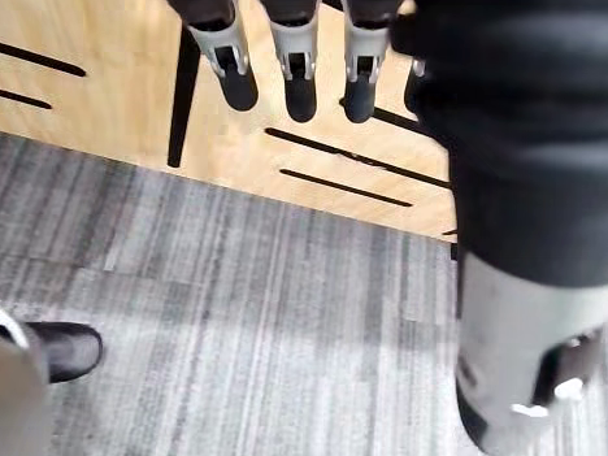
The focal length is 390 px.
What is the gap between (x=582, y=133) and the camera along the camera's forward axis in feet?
0.166

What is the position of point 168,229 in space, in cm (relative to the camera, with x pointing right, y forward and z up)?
(-21.4, 65.3, -0.1)

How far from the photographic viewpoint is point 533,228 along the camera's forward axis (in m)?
0.063

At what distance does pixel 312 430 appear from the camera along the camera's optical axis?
665 mm

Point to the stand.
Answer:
(48,17)

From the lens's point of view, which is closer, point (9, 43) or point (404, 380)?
point (9, 43)

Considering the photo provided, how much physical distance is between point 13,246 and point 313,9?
0.606 metres

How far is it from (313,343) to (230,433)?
18.2 cm

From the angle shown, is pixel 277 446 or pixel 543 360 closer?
pixel 543 360

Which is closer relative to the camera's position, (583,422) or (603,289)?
(603,289)

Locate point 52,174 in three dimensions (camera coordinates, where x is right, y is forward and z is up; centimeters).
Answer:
(-36.5, 61.6, 8.0)

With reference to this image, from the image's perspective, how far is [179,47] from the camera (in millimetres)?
331

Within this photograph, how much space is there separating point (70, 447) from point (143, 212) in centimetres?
32.4

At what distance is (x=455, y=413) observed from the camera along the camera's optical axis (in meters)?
0.767

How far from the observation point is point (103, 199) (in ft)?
2.073

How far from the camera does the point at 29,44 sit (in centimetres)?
35.4

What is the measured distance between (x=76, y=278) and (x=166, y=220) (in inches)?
5.68

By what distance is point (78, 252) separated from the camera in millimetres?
604
